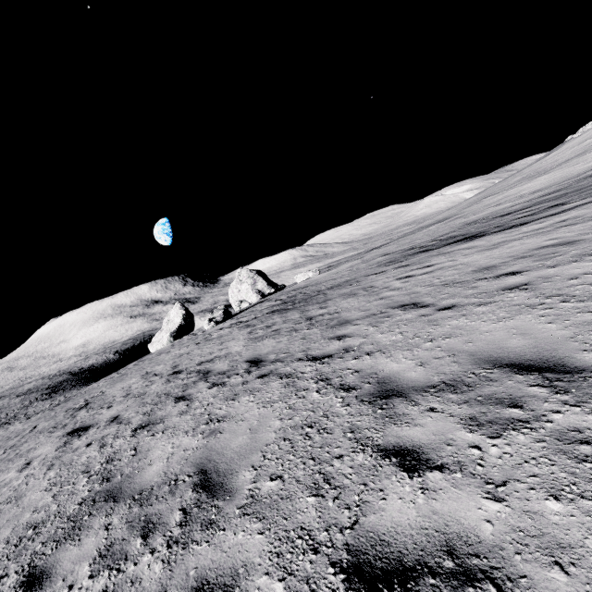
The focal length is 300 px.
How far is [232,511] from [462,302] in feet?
18.4

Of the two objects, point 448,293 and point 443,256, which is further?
point 443,256

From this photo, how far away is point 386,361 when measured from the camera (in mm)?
4941

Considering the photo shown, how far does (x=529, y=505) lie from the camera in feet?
6.86

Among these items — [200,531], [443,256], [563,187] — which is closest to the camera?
[200,531]

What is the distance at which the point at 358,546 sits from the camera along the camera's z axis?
225 cm

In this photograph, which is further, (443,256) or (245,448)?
(443,256)

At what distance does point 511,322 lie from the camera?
4.64 m

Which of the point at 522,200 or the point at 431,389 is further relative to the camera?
the point at 522,200

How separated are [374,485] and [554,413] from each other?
5.94 ft

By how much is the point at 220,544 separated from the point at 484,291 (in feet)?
20.9

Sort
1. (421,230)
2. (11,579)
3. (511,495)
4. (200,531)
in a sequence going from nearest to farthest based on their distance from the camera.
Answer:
(511,495), (200,531), (11,579), (421,230)

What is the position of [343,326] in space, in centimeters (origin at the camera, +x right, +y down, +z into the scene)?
(125, 79, 778)

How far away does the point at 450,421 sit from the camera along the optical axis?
3.13 metres

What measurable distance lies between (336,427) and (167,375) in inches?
345

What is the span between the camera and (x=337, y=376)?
200 inches

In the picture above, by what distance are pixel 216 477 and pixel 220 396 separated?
8.54ft

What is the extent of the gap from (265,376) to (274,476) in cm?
307

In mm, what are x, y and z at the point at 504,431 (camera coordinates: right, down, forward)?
(1946, 1264, 2762)

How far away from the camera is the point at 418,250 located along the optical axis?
1648 cm

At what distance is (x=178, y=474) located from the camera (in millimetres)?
4047

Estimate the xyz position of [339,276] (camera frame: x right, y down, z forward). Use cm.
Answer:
(299, -135, 2012)

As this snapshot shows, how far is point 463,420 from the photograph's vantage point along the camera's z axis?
10.1 feet
